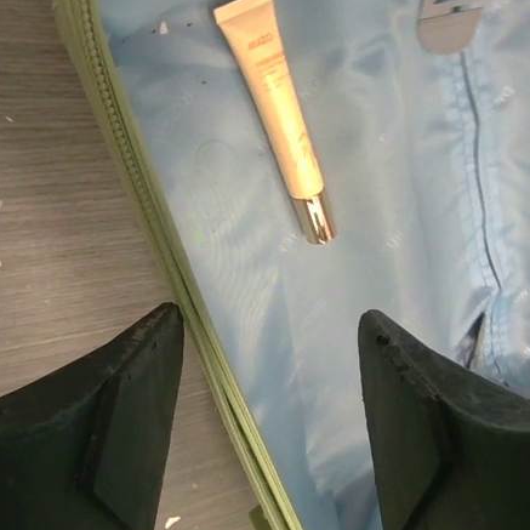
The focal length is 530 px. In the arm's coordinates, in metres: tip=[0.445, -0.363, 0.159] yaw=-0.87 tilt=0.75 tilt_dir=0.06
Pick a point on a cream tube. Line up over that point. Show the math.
Cream tube: pixel (246, 20)
Where the gripper would land: (144, 223)
Error right in the image ~ 0.044 m
Error up in the image ~ 0.091 m
Image right, in the arm's axes = (cos(yaw), sin(yaw)) = (cos(-0.87), sin(-0.87)) = (0.645, -0.764)
Image up, in the arm's axes = (-sin(yaw), cos(yaw)) = (0.764, 0.645)
Move = error right * image right + error up * image up = 0.044 * (0.645, -0.764) + 0.091 * (0.764, 0.645) = (0.098, 0.025) m
Goal = tip + move = (0.445, -0.363) + (0.098, 0.025) = (0.543, -0.338) m
Distance to move = sqrt(0.098**2 + 0.025**2) = 0.101 m
Lined up to begin with (within 0.02 m)? 0.101 >= 0.02, so no
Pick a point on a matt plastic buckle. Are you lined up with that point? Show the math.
Matt plastic buckle: pixel (446, 20)
Where the gripper would land: (144, 223)
Error right in the image ~ 0.161 m
Error up in the image ~ 0.099 m
Image right, in the arm's axes = (cos(yaw), sin(yaw)) = (cos(-0.87), sin(-0.87)) = (0.645, -0.764)
Image up, in the arm's axes = (-sin(yaw), cos(yaw)) = (0.764, 0.645)
Move = error right * image right + error up * image up = 0.161 * (0.645, -0.764) + 0.099 * (0.764, 0.645) = (0.179, -0.059) m
Goal = tip + move = (0.445, -0.363) + (0.179, -0.059) = (0.624, -0.422) m
Distance to move = sqrt(0.179**2 + (-0.059)**2) = 0.188 m
Lined up (within 0.02 m)? 0.188 >= 0.02, so no
